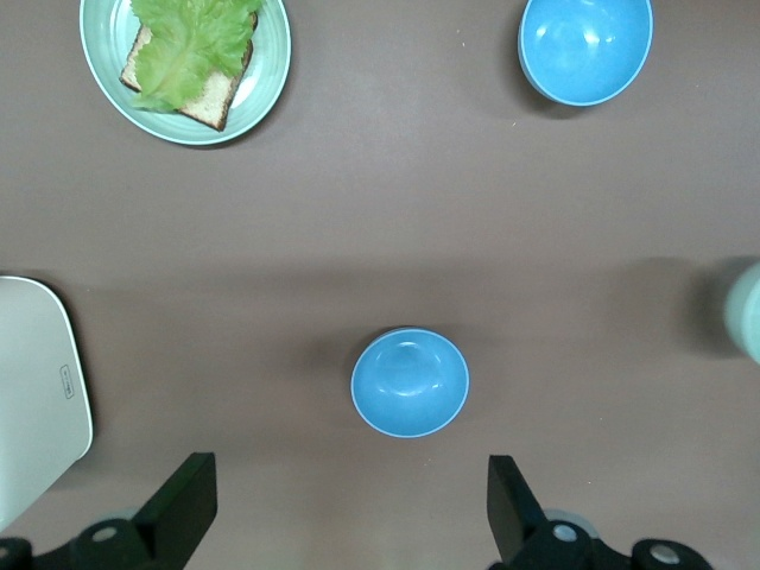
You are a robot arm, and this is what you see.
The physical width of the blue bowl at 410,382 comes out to 13.7 cm.
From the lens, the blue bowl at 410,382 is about 56.8 cm away.
